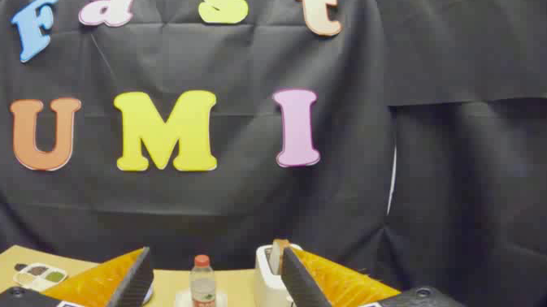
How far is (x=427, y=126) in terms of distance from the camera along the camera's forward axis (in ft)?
2.636

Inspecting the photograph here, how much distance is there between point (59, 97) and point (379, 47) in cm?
129.6

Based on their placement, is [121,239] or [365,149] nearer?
[121,239]

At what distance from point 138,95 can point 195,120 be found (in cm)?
22.6

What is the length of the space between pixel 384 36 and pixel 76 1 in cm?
132.6

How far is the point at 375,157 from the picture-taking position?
964 mm

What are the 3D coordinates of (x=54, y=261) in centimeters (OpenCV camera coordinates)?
(-71.0, 45.6, 57.6)

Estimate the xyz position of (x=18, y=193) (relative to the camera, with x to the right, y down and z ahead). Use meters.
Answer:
(-0.957, 0.209, 0.630)

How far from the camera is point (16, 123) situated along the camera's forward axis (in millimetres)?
630

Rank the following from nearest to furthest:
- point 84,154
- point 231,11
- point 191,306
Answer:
point 191,306, point 84,154, point 231,11

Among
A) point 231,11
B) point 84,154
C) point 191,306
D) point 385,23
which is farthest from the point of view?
point 385,23

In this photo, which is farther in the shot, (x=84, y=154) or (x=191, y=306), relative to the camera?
(x=84, y=154)

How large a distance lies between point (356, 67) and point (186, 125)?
2.310 feet

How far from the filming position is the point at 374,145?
0.962 metres

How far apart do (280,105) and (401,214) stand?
66.3cm

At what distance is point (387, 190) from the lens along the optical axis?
3.206ft

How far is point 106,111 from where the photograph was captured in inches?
29.89

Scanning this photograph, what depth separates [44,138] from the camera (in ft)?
2.241

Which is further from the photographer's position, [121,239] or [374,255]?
[374,255]

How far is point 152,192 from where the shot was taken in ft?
2.675

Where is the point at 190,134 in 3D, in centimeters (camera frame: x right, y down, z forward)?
(-27.5, -7.2, 84.4)

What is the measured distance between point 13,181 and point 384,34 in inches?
66.50

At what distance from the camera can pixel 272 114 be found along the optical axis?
2.976 ft
